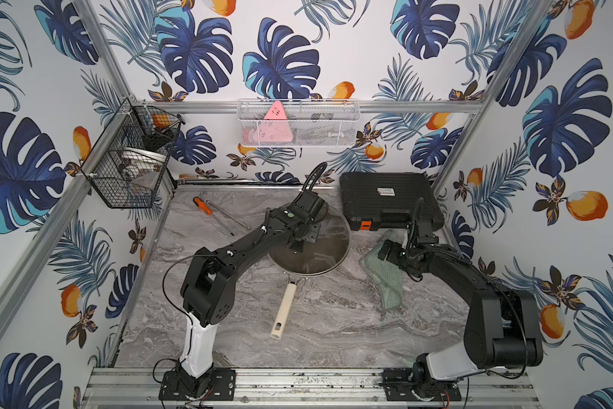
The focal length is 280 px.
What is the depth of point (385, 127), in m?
1.035
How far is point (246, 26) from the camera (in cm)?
77.6
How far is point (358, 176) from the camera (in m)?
1.200
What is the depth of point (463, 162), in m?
1.103
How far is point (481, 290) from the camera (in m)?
0.487
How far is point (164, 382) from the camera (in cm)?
75.8
